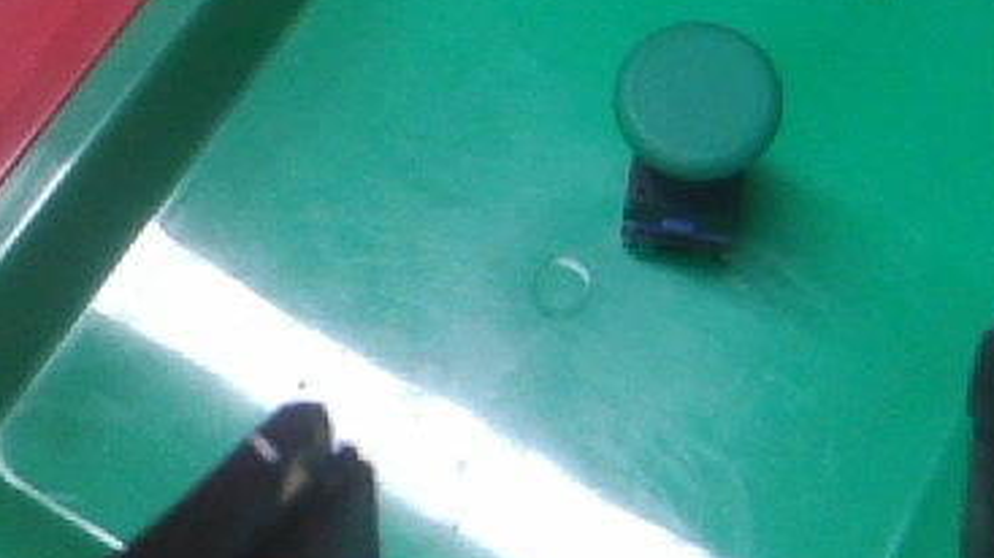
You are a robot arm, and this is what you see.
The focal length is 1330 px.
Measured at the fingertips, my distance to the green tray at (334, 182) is 261 millimetres.
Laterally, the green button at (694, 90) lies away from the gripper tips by 9 millimetres right.
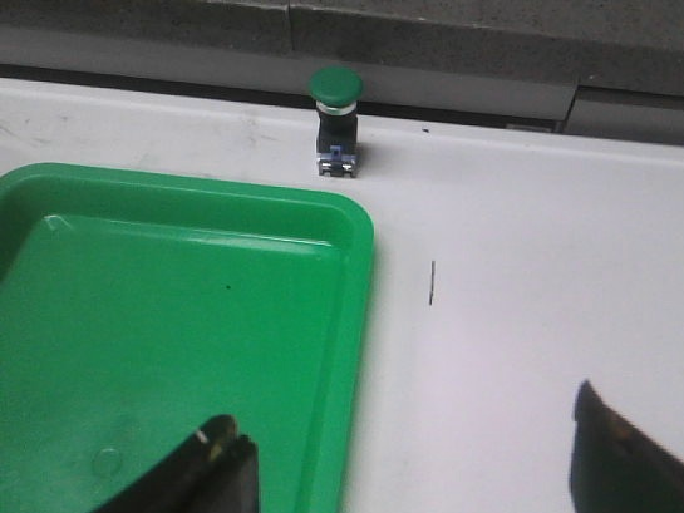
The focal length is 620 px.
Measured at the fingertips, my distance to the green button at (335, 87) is 362 millimetres.
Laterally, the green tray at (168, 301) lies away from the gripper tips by 155 millimetres left.
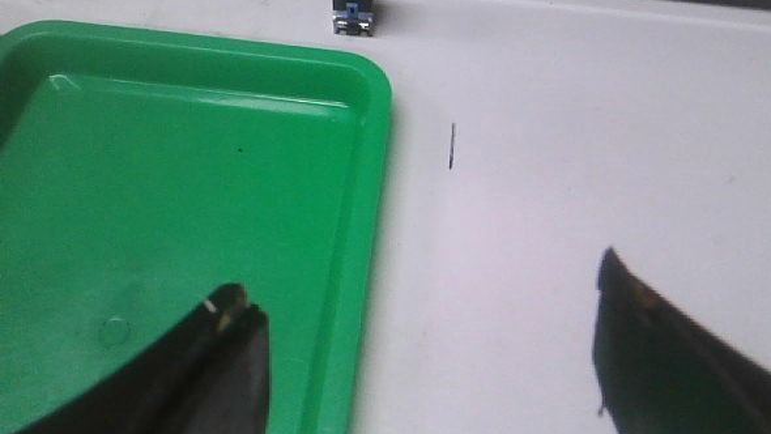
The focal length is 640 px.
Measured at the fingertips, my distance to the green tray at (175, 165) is 329 millimetres.
